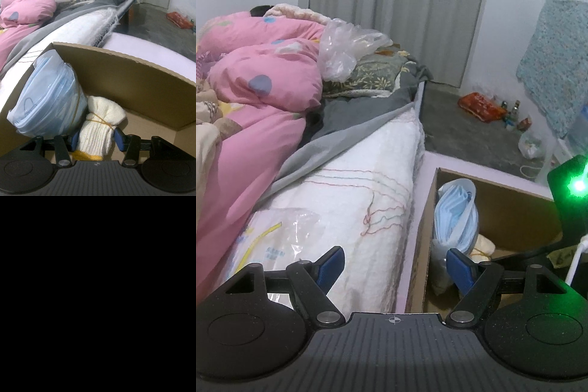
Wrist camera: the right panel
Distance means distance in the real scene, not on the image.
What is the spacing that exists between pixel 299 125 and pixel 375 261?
27.5 centimetres

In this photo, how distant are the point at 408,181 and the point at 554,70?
1928mm

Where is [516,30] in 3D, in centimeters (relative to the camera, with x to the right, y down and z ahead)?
(129.9, -174.8, 163.7)

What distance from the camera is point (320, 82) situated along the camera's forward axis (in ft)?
1.494

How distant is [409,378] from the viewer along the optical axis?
0.038 m

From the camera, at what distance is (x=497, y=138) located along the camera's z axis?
1632 millimetres

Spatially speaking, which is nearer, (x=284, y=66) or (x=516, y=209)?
(x=516, y=209)

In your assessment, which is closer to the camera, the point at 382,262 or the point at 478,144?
the point at 382,262

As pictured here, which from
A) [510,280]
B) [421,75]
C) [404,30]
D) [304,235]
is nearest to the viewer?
[510,280]

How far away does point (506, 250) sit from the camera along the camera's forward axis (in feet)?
0.990

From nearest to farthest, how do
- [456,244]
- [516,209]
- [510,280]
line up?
[510,280] → [456,244] → [516,209]

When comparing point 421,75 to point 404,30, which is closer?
point 421,75

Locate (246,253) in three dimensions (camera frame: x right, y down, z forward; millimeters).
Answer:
(-140, 55, 180)

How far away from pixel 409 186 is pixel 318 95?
0.283 meters

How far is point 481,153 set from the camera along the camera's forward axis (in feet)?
4.652

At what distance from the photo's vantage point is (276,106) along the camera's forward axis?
14.22 inches

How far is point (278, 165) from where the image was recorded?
10.70 inches

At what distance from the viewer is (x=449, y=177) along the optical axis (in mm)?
244

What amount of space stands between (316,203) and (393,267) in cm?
11.4

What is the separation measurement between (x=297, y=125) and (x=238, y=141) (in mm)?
142

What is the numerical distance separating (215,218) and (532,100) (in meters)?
2.352

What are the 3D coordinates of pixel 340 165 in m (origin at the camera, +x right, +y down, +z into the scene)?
(-0.071, -0.042, 0.309)

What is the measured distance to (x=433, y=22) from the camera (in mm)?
1972
